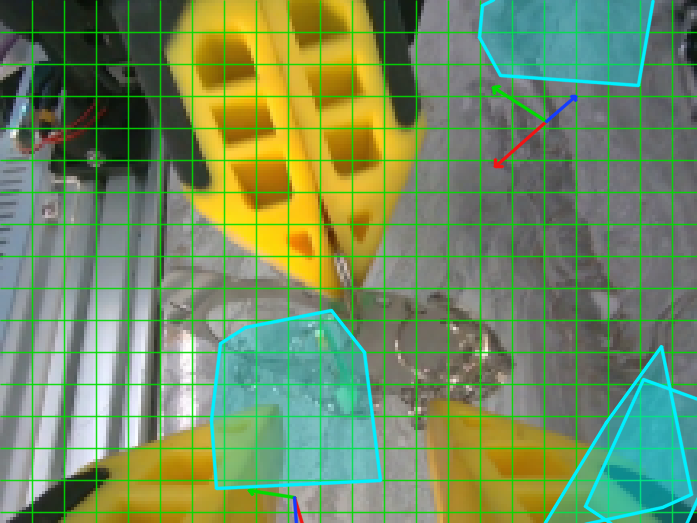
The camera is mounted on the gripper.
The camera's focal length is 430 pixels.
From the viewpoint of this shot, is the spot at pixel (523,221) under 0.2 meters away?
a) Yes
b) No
b)
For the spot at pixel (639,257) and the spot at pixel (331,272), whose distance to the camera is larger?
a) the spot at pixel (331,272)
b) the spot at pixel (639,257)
b)
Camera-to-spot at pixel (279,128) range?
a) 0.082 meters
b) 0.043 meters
a)
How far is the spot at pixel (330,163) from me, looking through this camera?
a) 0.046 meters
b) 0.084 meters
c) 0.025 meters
b)
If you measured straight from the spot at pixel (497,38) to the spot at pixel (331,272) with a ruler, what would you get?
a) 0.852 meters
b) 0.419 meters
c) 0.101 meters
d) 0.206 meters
b)
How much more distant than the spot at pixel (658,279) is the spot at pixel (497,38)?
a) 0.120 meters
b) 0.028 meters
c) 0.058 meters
a)
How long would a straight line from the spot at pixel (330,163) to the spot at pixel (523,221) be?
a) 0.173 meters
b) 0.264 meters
b)
